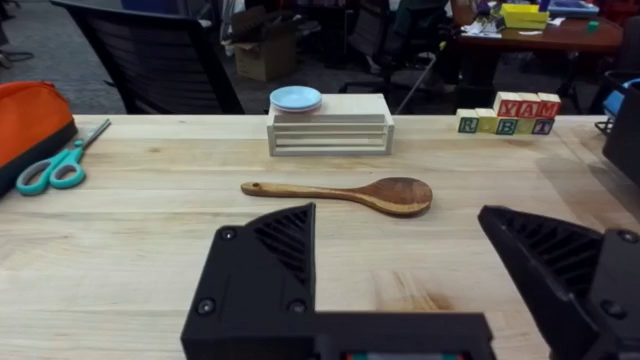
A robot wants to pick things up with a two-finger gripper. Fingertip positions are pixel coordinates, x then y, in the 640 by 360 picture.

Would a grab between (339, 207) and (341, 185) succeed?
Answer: Yes

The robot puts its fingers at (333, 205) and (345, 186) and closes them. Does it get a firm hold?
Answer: Yes

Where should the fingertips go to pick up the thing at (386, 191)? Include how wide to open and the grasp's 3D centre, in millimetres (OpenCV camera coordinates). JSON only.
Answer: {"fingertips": [[356, 207], [363, 184]], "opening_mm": 50, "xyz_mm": [55, 16, 467]}

